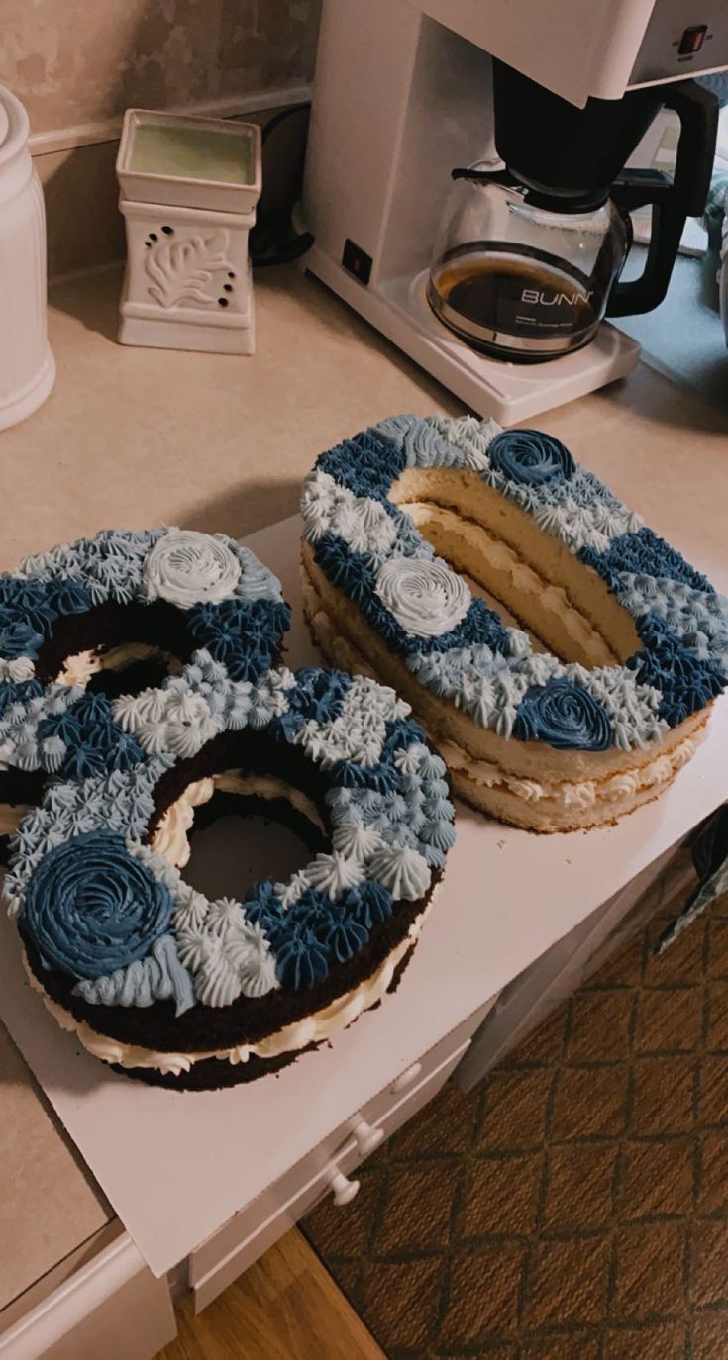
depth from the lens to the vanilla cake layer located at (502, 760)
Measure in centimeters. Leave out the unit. 76.2
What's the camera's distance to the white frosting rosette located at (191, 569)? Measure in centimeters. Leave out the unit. 76.5
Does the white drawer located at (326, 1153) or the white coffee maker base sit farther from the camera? white coffee maker base
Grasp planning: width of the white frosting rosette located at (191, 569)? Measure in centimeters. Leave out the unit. 5.1
